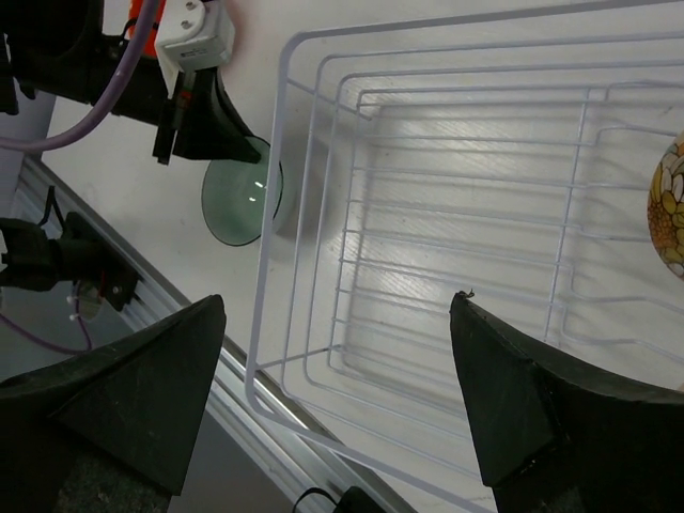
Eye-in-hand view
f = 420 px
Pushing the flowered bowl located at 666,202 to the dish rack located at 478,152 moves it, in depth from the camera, farther
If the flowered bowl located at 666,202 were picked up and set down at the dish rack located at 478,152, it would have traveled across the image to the left.
